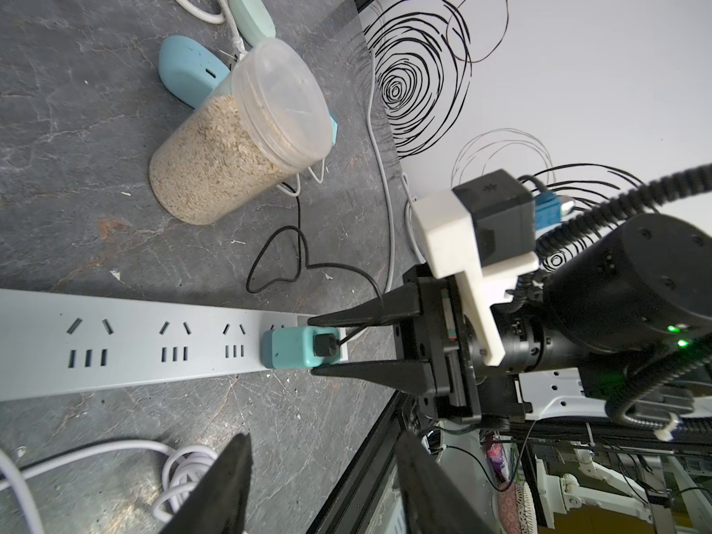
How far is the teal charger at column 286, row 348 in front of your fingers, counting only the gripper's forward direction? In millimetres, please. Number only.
113
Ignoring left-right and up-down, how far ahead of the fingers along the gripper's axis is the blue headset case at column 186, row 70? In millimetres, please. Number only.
206
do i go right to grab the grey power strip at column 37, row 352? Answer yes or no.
No
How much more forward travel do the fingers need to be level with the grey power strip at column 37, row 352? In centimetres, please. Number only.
4.4
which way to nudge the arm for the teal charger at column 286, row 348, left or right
left
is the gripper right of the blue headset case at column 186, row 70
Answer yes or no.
Yes
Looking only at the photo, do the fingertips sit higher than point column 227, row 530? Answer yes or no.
Yes
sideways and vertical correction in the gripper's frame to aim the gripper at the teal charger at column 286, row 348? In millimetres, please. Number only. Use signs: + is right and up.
-28, -63
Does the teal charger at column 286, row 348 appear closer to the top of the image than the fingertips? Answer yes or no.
Yes
